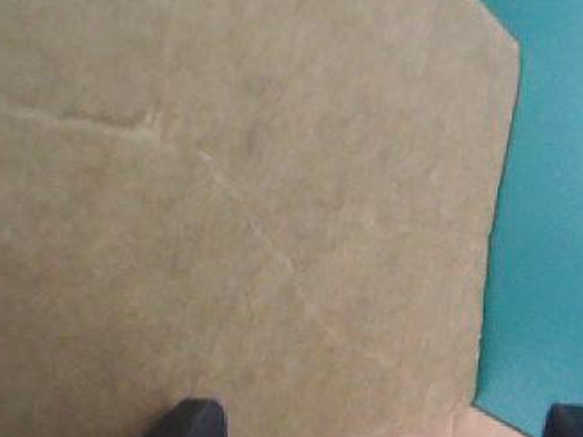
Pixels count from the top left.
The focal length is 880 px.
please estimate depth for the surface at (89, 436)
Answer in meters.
Approx. 0.11 m
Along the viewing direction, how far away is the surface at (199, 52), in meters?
Approx. 0.11 m
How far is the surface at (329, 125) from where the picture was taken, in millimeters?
Approx. 145 mm
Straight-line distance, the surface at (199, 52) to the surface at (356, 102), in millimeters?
Approx. 45 mm
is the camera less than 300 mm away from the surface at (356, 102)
Yes
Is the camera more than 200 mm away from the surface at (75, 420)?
No
